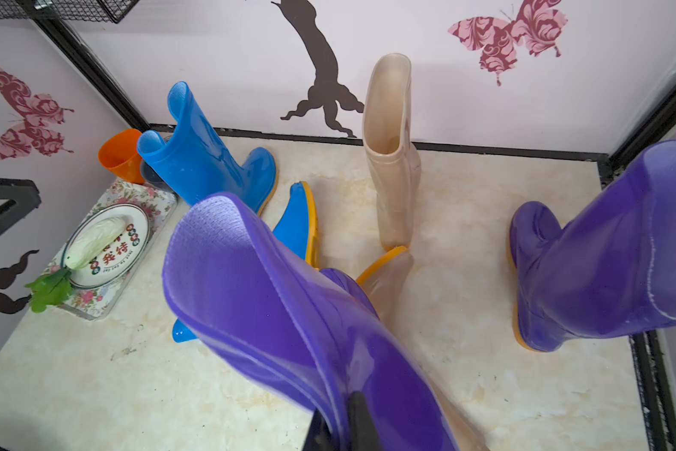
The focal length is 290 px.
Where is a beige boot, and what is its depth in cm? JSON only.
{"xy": [394, 163], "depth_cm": 31.5}
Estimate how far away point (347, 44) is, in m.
0.553
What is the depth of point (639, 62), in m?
0.471
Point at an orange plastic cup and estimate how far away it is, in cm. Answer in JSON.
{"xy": [120, 157], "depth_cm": 72.1}
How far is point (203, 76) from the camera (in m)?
0.680
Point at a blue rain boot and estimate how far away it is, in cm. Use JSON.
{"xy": [191, 161], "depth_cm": 40.3}
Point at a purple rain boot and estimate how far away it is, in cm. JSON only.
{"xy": [619, 273], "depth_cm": 24.0}
